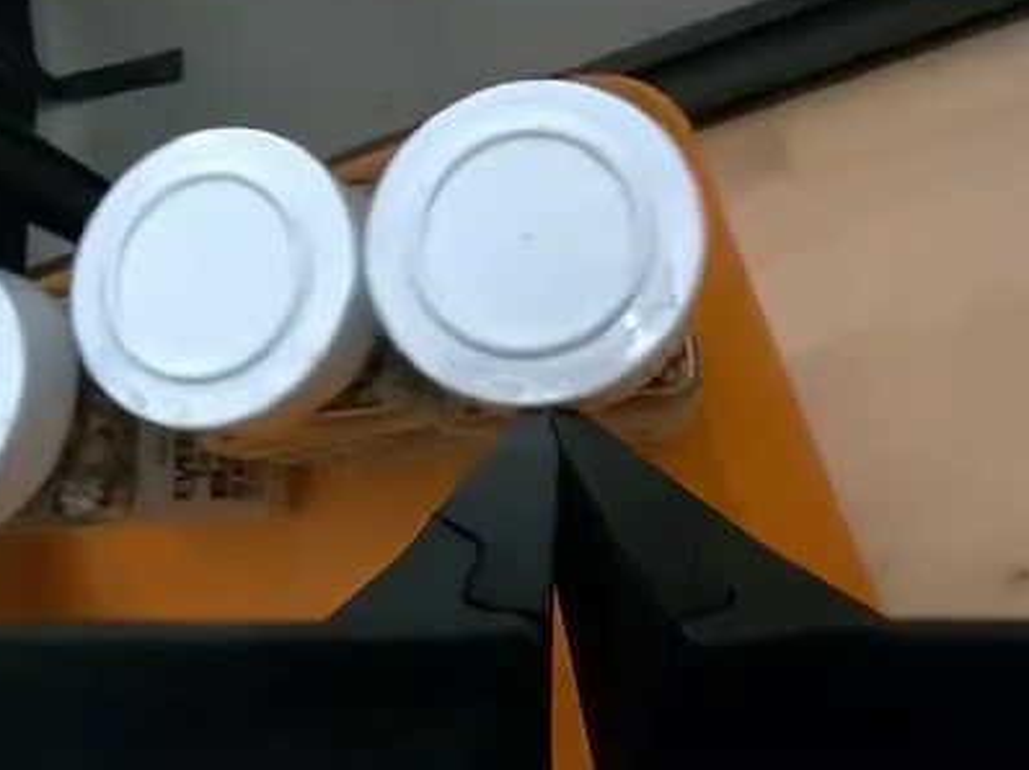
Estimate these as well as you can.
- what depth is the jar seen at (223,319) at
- 11.5 centimeters, roughly.
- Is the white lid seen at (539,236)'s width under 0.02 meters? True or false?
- false
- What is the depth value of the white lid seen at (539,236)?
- It's roughly 10.8 centimeters from the lens.
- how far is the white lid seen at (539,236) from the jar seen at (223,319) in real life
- I get 4.4 centimeters.
